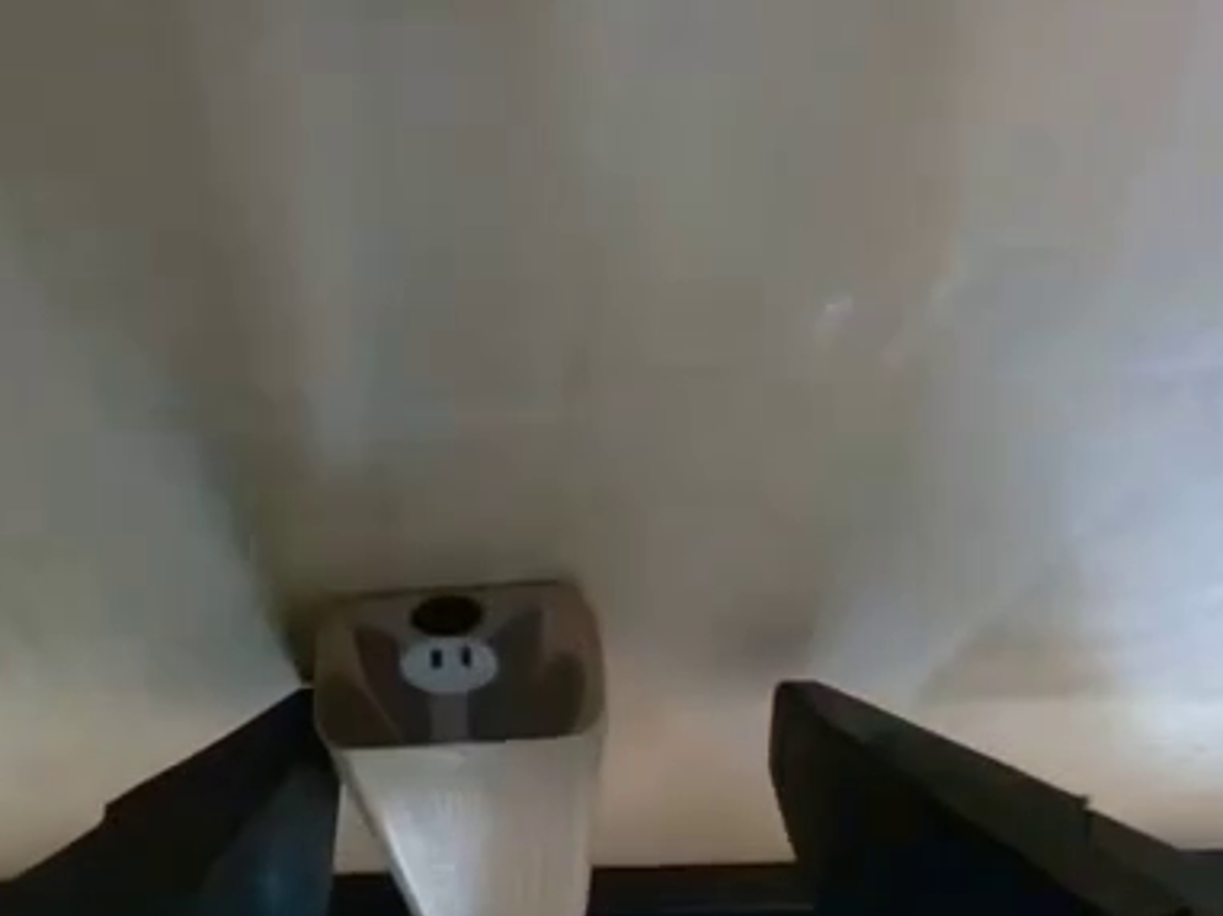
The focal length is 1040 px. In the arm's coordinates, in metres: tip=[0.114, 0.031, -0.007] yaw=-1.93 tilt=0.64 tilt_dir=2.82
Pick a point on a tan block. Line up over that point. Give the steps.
Tan block: pixel (462, 757)
Spot straight below the gripper: (560, 728)
Gap right in the image ≈ -0.011 m
Gap up in the image ≈ 0.014 m (measured in the arm's xy plane; from this camera angle, the point appears below the landing spot)
Image right, in the arm's axes = (cos(yaw), sin(yaw)) = (cos(-1.93), sin(-1.93)) = (-0.352, -0.936)
Image up, in the arm's axes = (-sin(yaw), cos(yaw)) = (0.936, -0.352)
Move = gap right × image right + gap up × image up = -0.011 × (-0.352, -0.936) + 0.014 × (0.936, -0.352) = (0.017, 0.005) m
New position = tip + move = (0.114, 0.031) + (0.017, 0.005) = (0.131, 0.036) m
Length of the move = √(0.017² + 0.005²) = 0.018 m
Lined up to begin with (within 0.02 m)? 0.018 < 0.02, so yes
